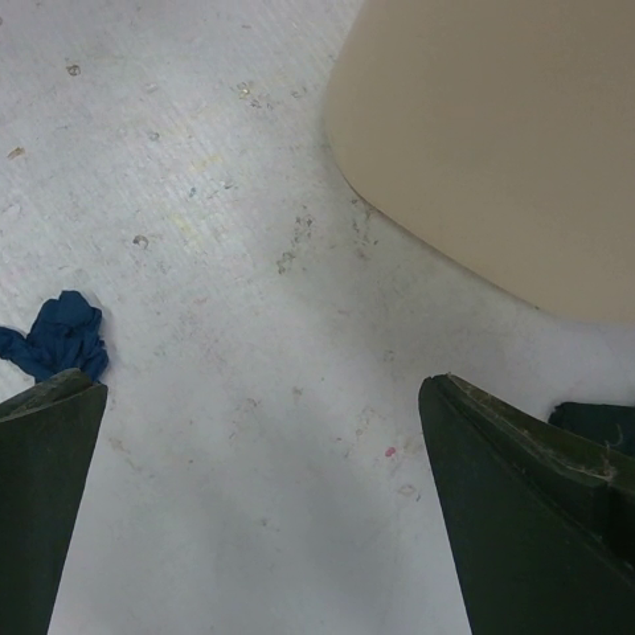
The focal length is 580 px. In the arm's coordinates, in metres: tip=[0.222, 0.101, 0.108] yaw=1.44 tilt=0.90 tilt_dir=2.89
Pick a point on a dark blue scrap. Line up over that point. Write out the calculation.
Dark blue scrap: at (50, 338)
Where the gripper would land: (225, 361)
Error right in the image ≈ -0.072 m
Error up in the image ≈ 0.011 m
Image right, in the arm's axes = (cos(yaw), sin(yaw)) = (cos(1.44), sin(1.44)) = (0.130, 0.991)
Image up, in the arm's axes = (-sin(yaw), cos(yaw)) = (-0.991, 0.130)
Move = error right × image right + error up × image up = -0.072 × (0.130, 0.991) + 0.011 × (-0.991, 0.130) = (-0.020, -0.070) m
Target = tip + move = (0.222, 0.101) + (-0.020, -0.070) = (0.202, 0.031) m
Distance to move = √((-0.020)² + (-0.070)²) = 0.073 m
Lined up before the move (within 0.02 m)? 0.073 ≥ 0.02, so no
